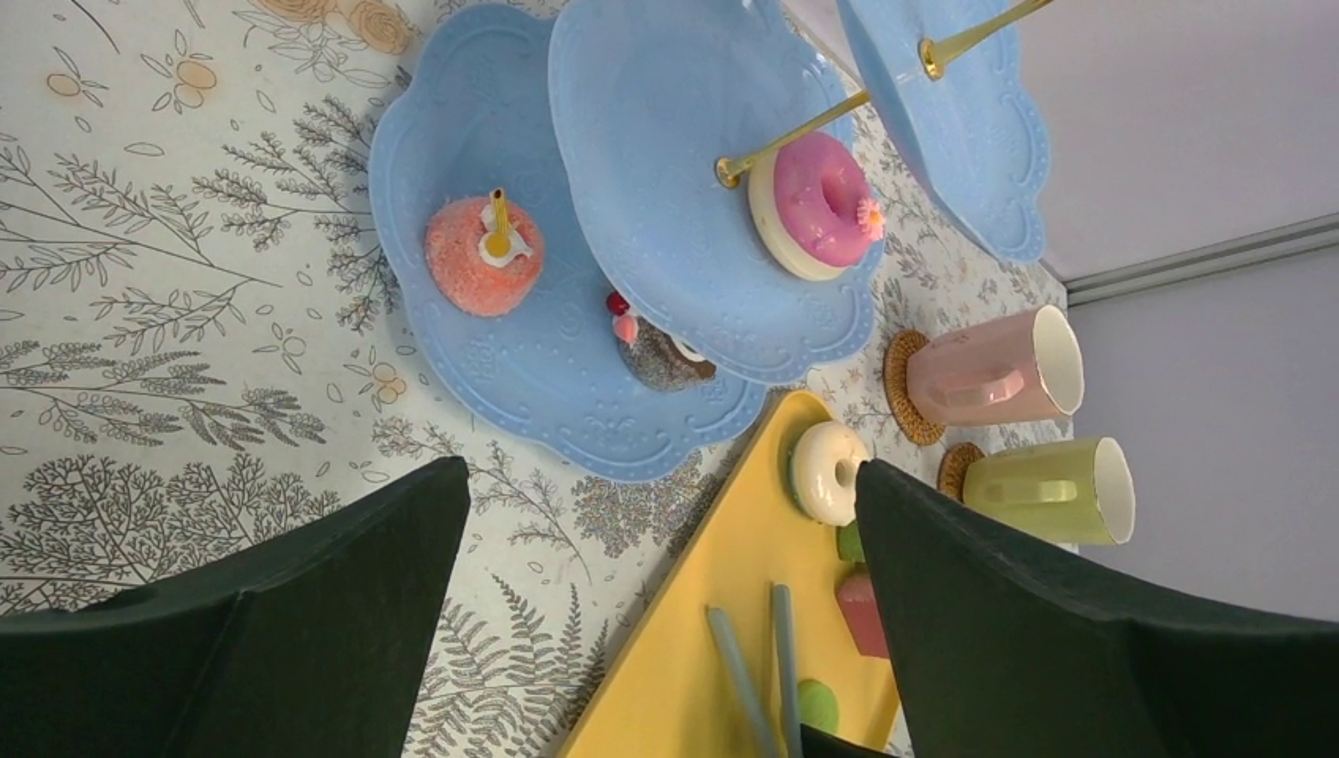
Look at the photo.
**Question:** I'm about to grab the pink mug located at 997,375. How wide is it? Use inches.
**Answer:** 2.9 inches.

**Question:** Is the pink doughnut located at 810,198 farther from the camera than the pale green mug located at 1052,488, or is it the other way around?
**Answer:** The pale green mug.

